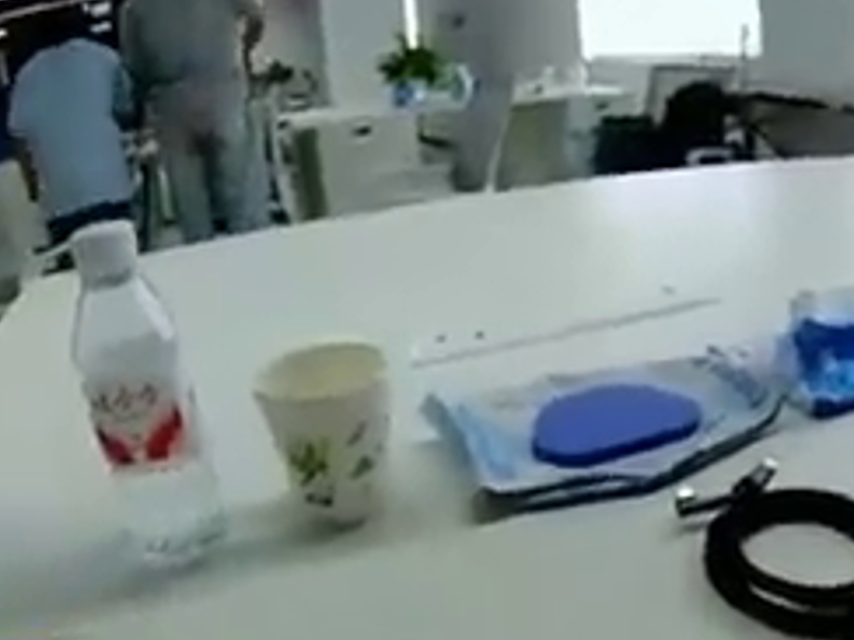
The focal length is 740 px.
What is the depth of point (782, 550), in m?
0.333
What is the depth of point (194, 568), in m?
0.359
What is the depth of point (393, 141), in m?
3.233
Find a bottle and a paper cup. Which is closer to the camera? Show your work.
Bottle: at (120, 344), depth ≈ 31.9 cm
Paper cup: at (323, 442), depth ≈ 36.4 cm
Compare the depths: 31.9 < 36.4
Answer: bottle
